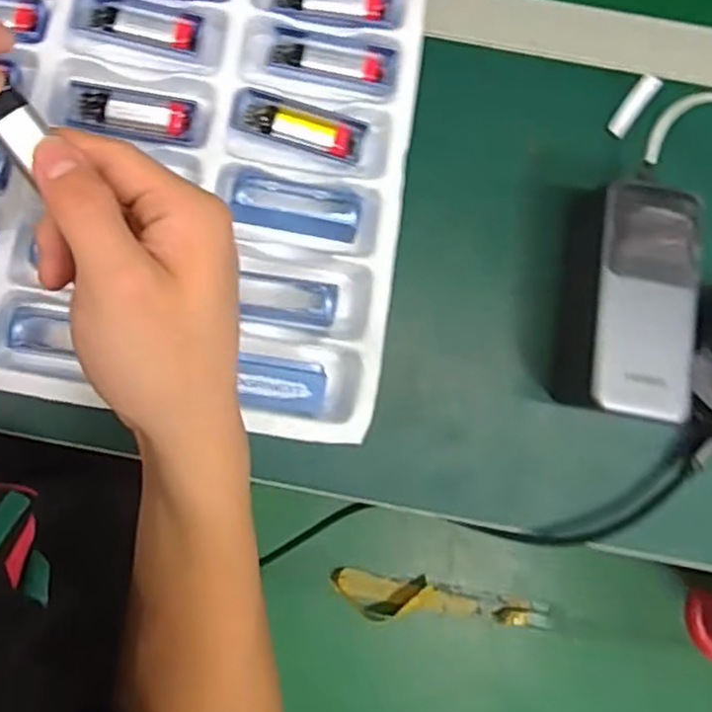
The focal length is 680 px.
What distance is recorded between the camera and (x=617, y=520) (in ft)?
1.44

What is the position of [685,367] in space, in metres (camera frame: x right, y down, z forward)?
(0.173, 0.000, 0.402)

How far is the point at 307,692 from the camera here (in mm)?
1181

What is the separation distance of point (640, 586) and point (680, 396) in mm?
913

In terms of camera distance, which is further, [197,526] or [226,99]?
[226,99]

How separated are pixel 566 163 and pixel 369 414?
8.16 inches

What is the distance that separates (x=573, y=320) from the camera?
44.5 cm

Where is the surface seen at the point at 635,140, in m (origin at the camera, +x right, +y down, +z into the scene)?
(0.177, -0.142, 0.448)

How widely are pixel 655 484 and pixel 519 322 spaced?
11.5 cm

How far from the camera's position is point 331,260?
407 millimetres

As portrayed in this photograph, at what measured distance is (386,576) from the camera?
3.888 feet

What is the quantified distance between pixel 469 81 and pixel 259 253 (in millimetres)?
183

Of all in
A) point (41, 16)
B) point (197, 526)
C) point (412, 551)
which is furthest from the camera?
point (412, 551)

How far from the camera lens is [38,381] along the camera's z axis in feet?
1.24

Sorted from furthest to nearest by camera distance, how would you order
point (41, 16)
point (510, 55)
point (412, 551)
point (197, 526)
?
point (412, 551)
point (510, 55)
point (41, 16)
point (197, 526)

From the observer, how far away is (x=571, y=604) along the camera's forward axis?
1.23 meters

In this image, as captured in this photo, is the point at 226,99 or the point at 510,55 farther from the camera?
the point at 510,55

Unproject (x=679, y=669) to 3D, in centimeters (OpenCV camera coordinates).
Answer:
(89.7, 85.1, 232.1)

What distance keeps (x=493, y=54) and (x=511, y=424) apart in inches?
9.36

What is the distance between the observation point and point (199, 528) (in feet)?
0.85

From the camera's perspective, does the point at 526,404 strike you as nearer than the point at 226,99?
No

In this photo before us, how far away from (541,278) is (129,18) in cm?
31.0

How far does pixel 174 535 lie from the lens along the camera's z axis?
267 mm
